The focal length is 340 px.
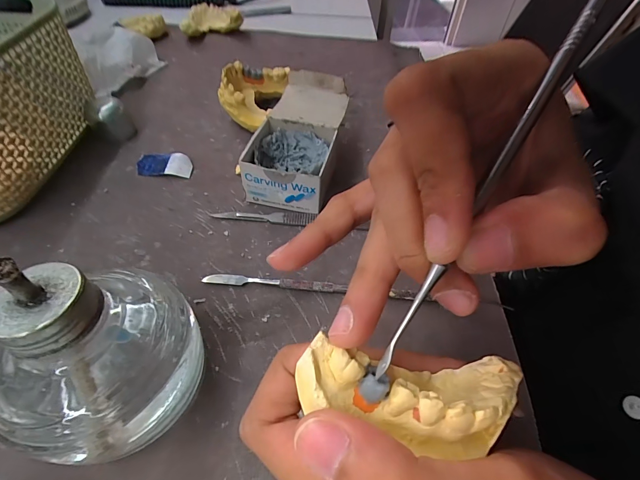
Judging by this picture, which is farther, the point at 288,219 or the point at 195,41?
the point at 195,41

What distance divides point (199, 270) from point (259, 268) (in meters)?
0.036

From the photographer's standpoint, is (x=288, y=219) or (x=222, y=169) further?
(x=222, y=169)

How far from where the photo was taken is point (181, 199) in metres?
0.240

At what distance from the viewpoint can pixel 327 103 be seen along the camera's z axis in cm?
26.9

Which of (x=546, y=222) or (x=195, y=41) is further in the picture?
(x=195, y=41)

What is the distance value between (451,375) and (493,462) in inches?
1.13

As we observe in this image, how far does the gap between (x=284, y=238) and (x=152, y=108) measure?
19.7 cm

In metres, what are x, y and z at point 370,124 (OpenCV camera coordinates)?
(0.046, -0.105, 0.305)

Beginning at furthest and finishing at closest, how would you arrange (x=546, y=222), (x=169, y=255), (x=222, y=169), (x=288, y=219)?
(x=222, y=169) > (x=288, y=219) > (x=169, y=255) > (x=546, y=222)

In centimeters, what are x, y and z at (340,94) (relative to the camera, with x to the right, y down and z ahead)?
(1.6, -11.7, 27.1)

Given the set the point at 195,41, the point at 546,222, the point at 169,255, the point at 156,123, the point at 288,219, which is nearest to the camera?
the point at 546,222

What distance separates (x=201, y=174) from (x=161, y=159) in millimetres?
34

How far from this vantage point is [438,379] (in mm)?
112

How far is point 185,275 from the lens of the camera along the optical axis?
0.656ft

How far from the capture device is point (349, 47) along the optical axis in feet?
1.358

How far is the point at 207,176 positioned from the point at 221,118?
7.8cm

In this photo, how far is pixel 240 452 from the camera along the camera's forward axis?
0.476 feet

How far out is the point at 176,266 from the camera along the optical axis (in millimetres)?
203

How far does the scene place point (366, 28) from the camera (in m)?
0.539

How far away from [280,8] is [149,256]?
1.387ft

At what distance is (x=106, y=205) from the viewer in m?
0.233

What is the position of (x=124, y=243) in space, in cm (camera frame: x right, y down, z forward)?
(-12.4, 0.2, 21.4)
